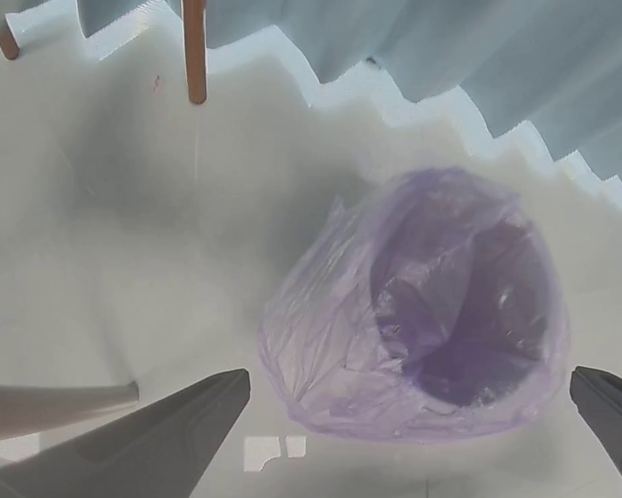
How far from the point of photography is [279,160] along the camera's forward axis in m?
0.54

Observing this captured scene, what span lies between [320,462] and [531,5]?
28.95 inches

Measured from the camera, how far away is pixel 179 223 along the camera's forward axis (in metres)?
0.48

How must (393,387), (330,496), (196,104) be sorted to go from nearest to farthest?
(393,387) < (330,496) < (196,104)

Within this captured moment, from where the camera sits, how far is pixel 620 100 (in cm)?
46.4

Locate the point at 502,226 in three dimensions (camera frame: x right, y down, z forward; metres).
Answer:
(0.204, -0.021, 0.336)

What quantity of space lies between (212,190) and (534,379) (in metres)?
0.47

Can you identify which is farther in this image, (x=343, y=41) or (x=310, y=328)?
(x=343, y=41)

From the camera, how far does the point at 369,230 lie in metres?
0.27

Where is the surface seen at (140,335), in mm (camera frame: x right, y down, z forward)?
(-218, 110, 436)

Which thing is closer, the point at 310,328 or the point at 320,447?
the point at 310,328

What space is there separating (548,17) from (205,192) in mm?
606

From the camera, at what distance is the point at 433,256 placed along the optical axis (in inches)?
10.41

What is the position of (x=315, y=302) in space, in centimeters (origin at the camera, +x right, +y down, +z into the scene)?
(0.3, 4.0, 26.6)

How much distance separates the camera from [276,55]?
0.58 metres

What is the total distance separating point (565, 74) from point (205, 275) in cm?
64.0

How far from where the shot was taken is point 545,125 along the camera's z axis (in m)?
0.63

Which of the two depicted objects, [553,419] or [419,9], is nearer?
[419,9]

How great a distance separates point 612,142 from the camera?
1.971ft

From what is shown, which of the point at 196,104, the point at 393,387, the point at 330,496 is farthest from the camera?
the point at 196,104

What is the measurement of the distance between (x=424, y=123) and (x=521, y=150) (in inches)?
10.96

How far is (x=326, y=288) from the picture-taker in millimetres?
265

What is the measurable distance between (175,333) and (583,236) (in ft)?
2.85
